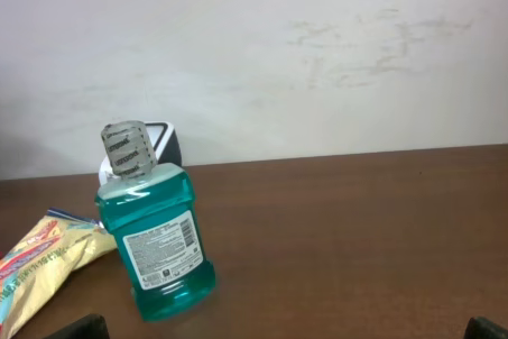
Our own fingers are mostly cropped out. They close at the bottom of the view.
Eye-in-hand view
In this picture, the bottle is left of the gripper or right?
left
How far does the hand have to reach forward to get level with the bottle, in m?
0.181
